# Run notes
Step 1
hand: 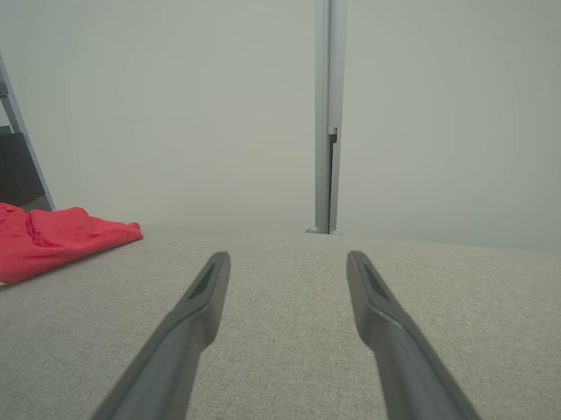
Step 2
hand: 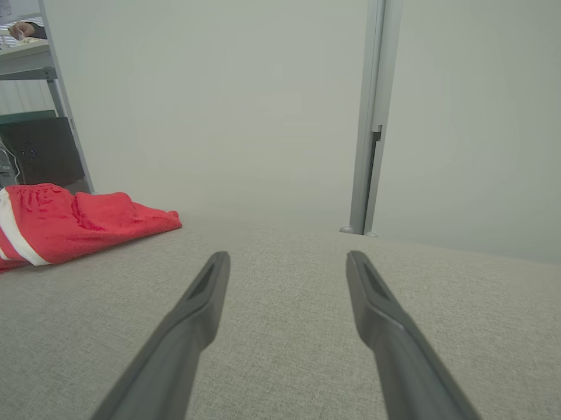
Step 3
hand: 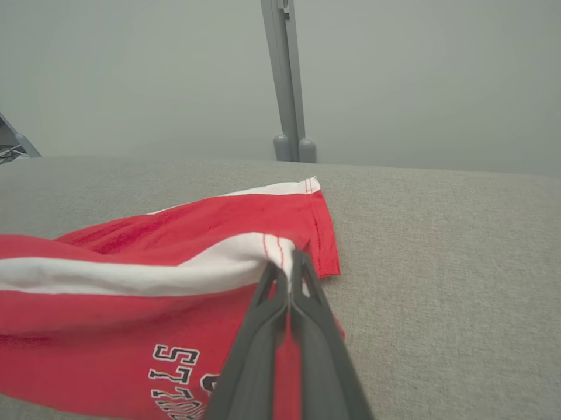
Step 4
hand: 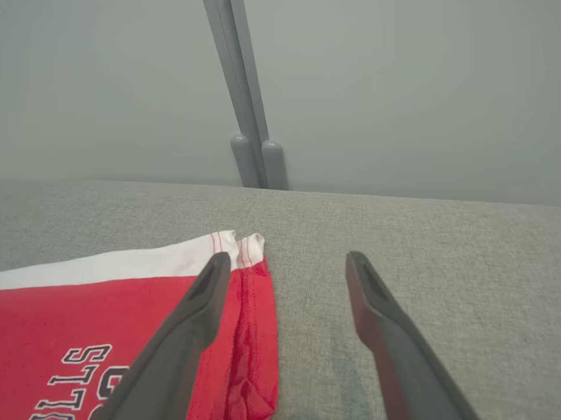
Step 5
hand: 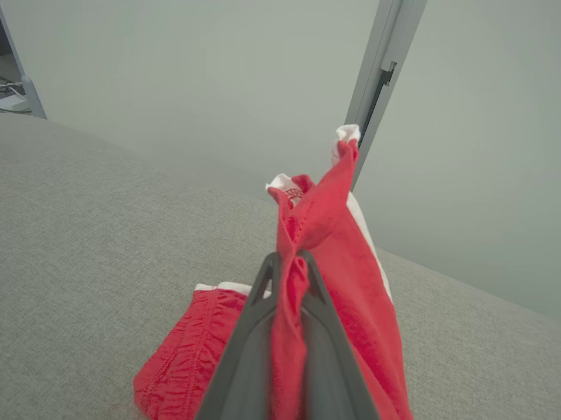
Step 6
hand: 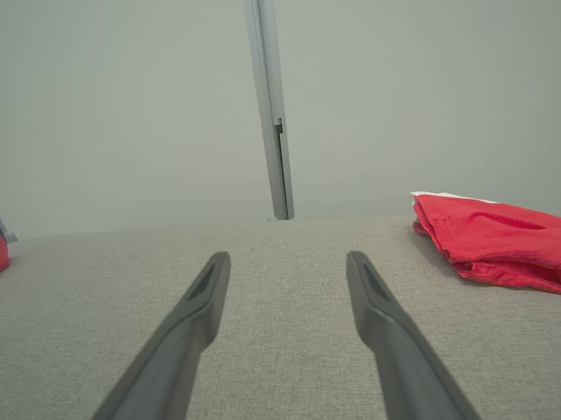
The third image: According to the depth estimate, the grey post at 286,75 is 608 millimetres from the camera.
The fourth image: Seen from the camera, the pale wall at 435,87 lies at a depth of 390 millimetres.
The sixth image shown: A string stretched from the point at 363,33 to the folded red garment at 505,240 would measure 515 millimetres.
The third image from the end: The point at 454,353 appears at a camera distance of 146 millimetres.
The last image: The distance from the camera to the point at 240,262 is 344 millimetres.
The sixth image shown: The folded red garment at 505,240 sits 273 millimetres from the camera.
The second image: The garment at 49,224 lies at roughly 370 millimetres from the camera.
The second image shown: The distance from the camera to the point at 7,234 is 346 millimetres.
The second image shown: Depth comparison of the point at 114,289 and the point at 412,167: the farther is the point at 412,167.
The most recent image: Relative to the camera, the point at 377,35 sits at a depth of 604 millimetres.
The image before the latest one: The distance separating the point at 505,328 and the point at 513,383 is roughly 62 millimetres.
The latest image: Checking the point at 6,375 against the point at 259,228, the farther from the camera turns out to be the point at 259,228.
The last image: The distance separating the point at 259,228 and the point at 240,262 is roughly 114 millimetres.
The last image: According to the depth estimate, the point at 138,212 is 878 millimetres from the camera.
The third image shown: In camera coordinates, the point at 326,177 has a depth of 364 millimetres.
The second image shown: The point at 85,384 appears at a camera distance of 204 millimetres.
